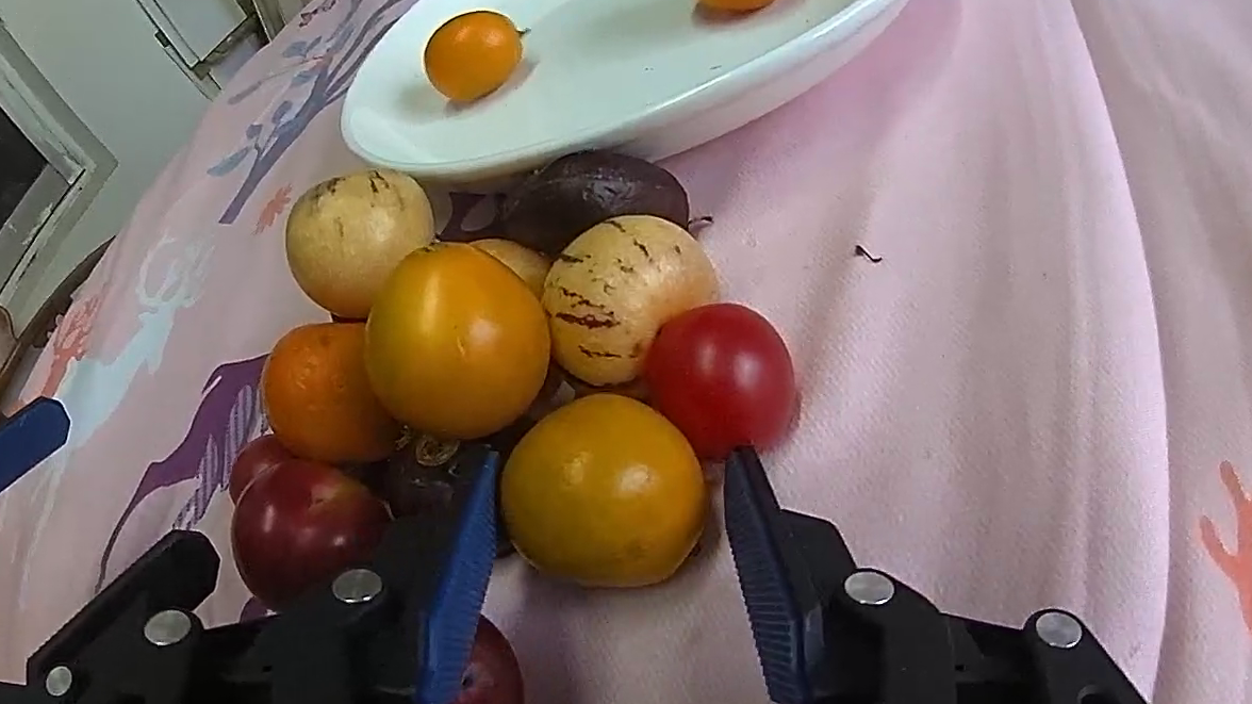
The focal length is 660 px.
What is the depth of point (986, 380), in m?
0.116
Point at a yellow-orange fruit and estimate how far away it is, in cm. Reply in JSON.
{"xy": [604, 491], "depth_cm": 10.7}
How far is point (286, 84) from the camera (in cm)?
46.0
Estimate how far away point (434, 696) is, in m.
0.065
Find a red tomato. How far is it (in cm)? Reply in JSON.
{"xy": [720, 381], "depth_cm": 11.9}
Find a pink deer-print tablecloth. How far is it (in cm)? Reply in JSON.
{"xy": [1090, 261], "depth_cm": 11.8}
